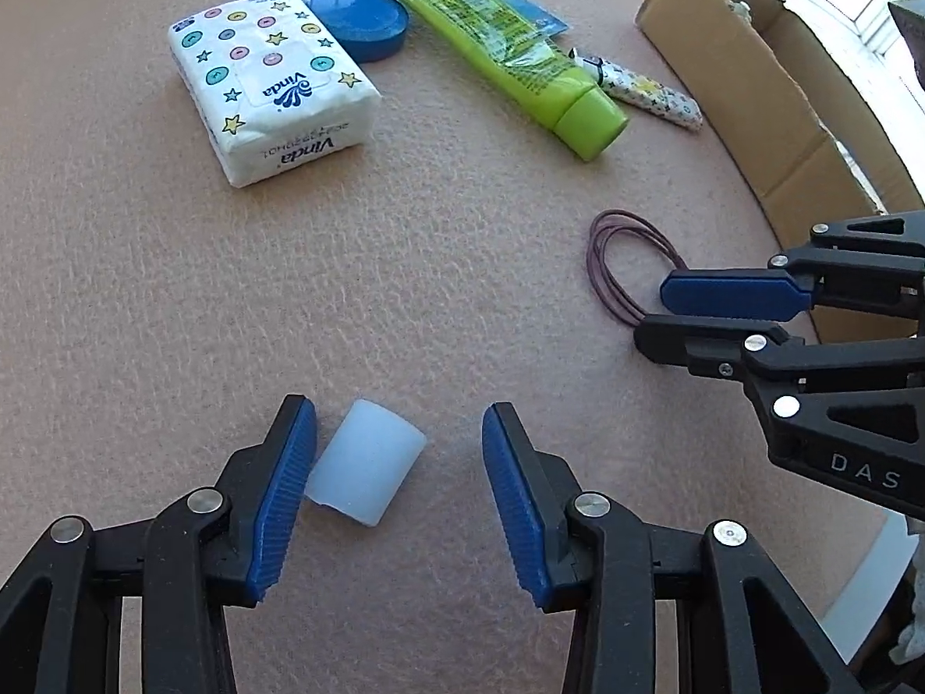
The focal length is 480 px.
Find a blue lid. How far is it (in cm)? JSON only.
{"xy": [367, 21], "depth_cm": 18.3}
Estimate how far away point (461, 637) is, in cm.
10.5
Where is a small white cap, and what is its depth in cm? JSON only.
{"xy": [367, 458], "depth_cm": 11.4}
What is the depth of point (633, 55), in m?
0.241
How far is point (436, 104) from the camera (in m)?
0.185
